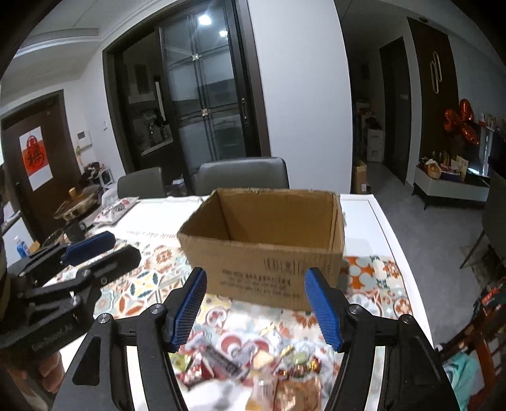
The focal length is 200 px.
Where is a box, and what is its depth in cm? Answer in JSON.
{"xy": [231, 246], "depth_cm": 24.0}
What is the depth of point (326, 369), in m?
0.20
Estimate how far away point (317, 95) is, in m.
1.04
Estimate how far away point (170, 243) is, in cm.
51.3
